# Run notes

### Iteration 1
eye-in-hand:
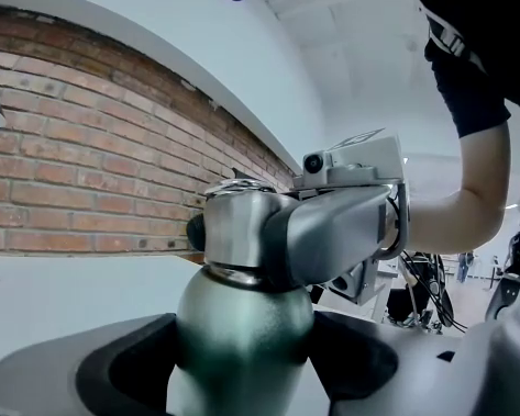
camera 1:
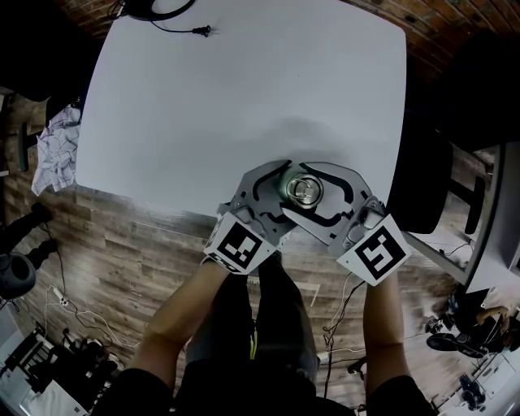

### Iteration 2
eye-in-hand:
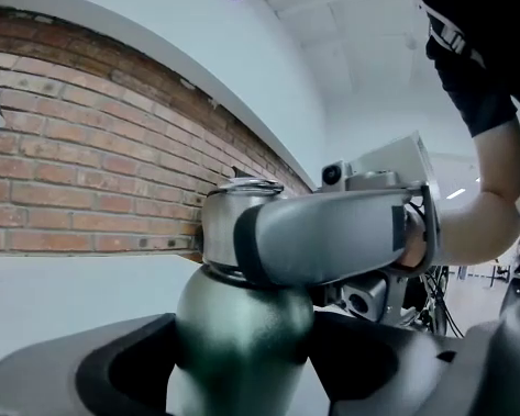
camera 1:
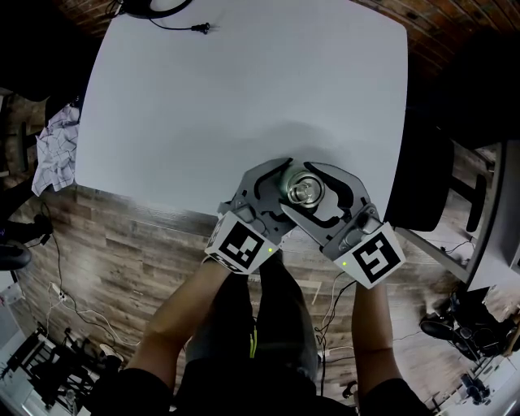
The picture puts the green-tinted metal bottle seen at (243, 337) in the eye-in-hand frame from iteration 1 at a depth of 6.4cm.
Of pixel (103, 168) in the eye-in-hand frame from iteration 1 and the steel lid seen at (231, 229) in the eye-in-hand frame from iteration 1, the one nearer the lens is the steel lid seen at (231, 229) in the eye-in-hand frame from iteration 1.
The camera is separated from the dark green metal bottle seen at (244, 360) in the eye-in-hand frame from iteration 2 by 6.1cm.
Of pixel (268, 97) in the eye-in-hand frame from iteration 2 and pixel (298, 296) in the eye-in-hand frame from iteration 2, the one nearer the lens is pixel (298, 296) in the eye-in-hand frame from iteration 2.
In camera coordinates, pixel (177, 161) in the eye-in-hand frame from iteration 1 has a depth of 58.2cm.
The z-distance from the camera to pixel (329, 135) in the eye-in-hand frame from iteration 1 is 246.3cm.
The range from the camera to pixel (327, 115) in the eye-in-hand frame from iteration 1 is 252.8cm.
